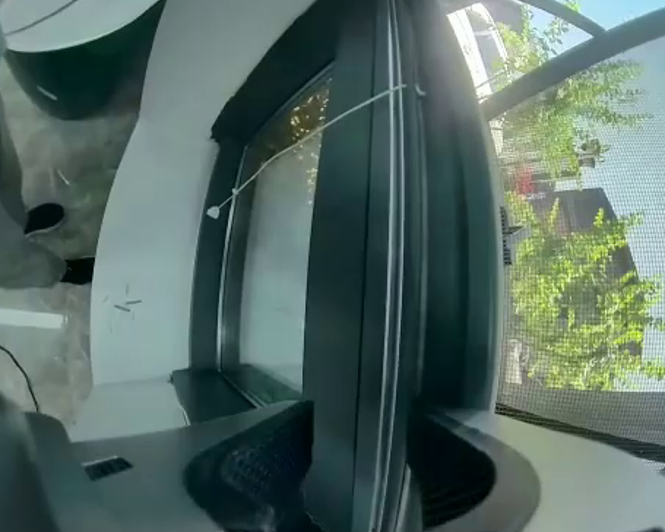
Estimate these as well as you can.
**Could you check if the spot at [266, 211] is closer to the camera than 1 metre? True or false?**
True.

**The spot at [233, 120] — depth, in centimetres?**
59.8 centimetres.

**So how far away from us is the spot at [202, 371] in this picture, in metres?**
Maybe 0.547 metres.

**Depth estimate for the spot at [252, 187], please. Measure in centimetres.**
Around 59.7 centimetres.

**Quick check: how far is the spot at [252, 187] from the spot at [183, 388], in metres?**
They're about 0.541 metres apart.

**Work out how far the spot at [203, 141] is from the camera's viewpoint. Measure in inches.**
Around 25.6 inches.

